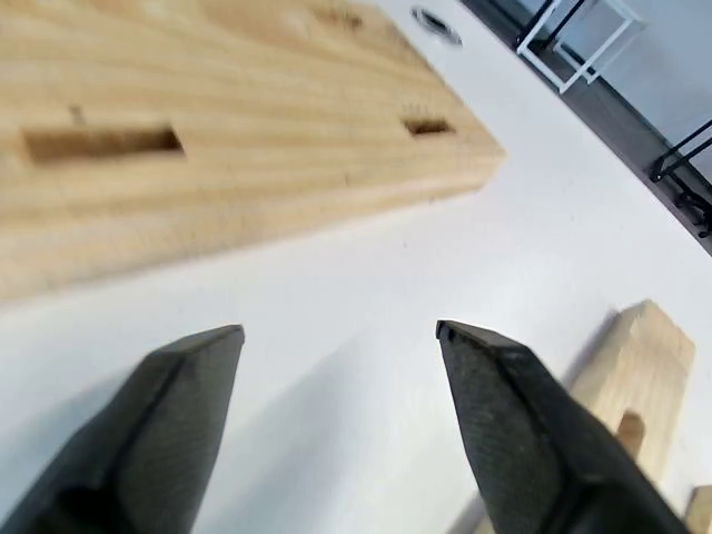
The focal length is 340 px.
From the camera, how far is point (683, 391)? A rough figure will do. 17 centimetres
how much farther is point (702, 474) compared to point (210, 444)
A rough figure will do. 9 centimetres
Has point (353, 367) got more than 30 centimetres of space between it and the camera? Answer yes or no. no
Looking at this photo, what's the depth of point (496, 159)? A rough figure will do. 22 centimetres
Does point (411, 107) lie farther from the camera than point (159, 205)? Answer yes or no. yes
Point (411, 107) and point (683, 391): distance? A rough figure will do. 21 centimetres
